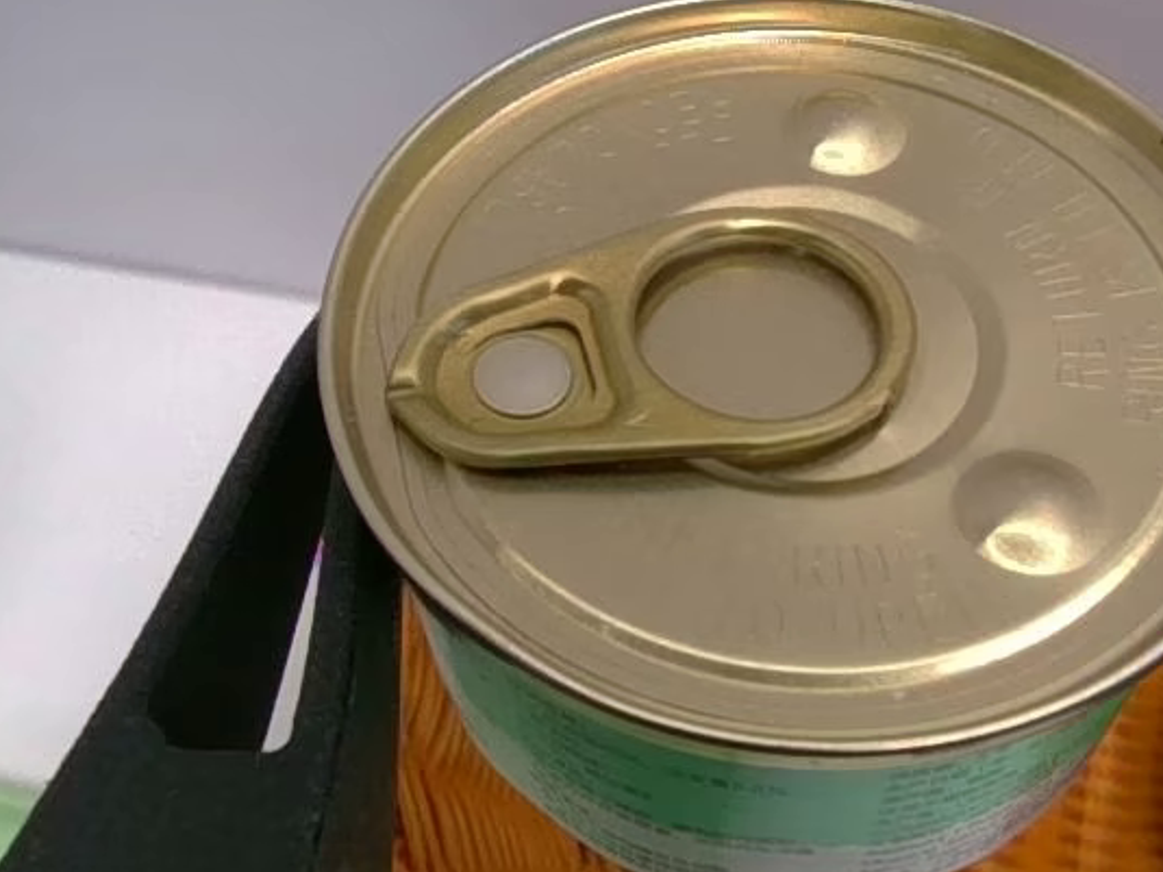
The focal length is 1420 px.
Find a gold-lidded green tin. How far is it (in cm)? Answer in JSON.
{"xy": [814, 333], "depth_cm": 11.1}
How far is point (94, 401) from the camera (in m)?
0.431
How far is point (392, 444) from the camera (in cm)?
10.8
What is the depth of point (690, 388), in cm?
10.9
